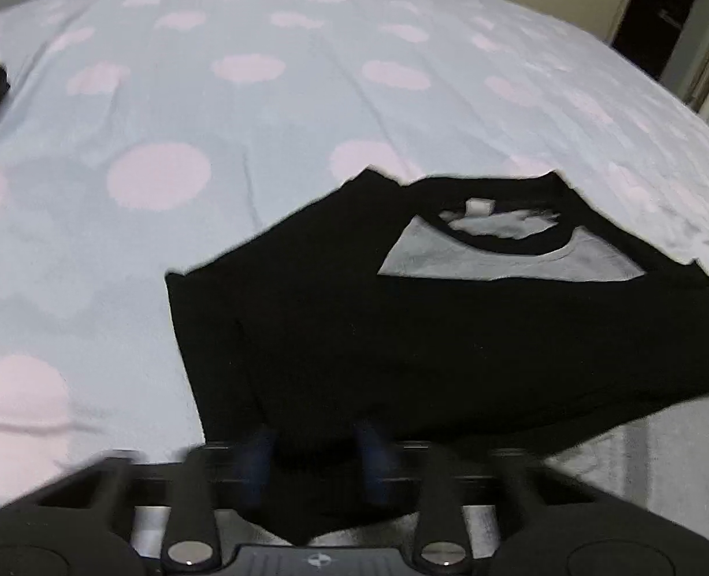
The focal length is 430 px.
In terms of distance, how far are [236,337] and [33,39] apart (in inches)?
23.72

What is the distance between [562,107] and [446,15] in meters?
0.319

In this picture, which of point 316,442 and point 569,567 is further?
point 316,442

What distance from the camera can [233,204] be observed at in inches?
9.63

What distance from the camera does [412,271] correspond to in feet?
0.742

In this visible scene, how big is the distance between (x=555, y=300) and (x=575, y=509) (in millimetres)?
186

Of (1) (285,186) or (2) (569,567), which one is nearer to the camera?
(2) (569,567)

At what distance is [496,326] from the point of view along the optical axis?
0.213m

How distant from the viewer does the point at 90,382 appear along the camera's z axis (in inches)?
6.43

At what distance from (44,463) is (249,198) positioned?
0.608 feet

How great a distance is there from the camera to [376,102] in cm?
35.1

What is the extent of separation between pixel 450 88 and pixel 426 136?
124 millimetres

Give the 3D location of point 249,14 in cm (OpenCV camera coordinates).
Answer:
(-12.9, -37.5, 47.9)

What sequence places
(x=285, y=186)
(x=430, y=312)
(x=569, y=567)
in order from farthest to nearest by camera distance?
1. (x=285, y=186)
2. (x=430, y=312)
3. (x=569, y=567)

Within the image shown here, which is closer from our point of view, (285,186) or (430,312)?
(430,312)

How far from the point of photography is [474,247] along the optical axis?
249 mm

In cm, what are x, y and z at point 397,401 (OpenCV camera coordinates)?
(1.8, 4.7, 17.1)

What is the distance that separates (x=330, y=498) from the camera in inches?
5.70

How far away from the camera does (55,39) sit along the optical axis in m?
0.403

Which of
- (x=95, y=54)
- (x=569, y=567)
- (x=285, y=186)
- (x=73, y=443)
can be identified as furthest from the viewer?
(x=95, y=54)

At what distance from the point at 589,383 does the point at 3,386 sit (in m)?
0.300

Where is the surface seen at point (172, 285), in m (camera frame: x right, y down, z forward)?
(-0.090, -0.002, 0.198)

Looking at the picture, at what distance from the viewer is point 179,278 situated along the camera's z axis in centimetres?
20.1
